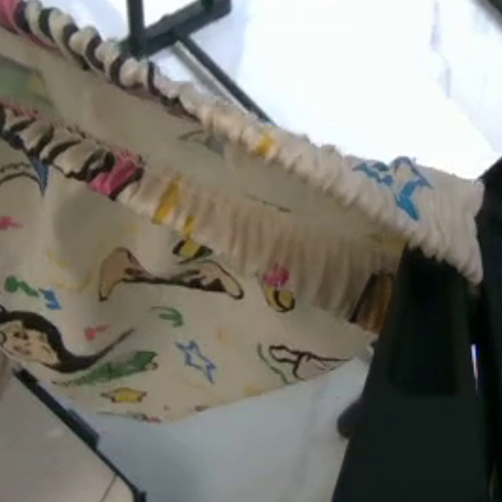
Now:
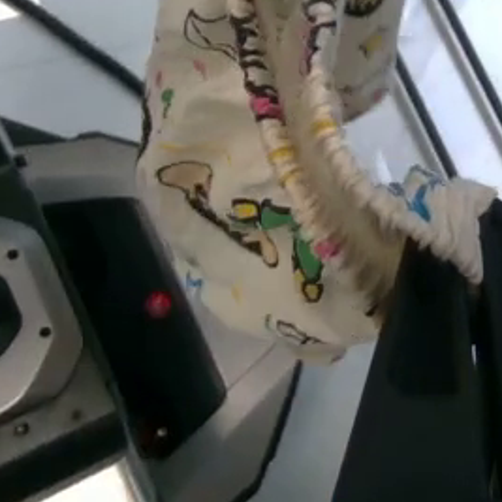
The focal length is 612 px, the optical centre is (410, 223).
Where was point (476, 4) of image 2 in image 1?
[237, 50]
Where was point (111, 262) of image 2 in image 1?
out of view
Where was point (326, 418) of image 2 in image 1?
out of view
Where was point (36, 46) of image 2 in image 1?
out of view
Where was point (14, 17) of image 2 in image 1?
out of view
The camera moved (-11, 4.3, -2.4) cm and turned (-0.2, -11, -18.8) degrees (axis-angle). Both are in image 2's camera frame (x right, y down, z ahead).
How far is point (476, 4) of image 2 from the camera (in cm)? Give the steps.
Match in image 1: (237, 50)
Lens distortion: small
Corrected for the turn = (237, 50) rotated by (0.2, 11, 18.8) degrees = (419, 26)
Disparity in x = 419 - 476 = -57 px
Pixels from centre = 419 - 410 = 9 px
Depth = (focal length * move right - pixels from centre * move ahead) / disparity = (612 * (-11) - 9 * (-2.4)) / (-57) = (-6732 - (-21.6)) / (-57) = -6710.4 / (-57) = 117.7 cm
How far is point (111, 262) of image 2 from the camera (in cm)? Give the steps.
Match in image 1: out of view, so can't triangulate
Depth ~ 66.0 cm
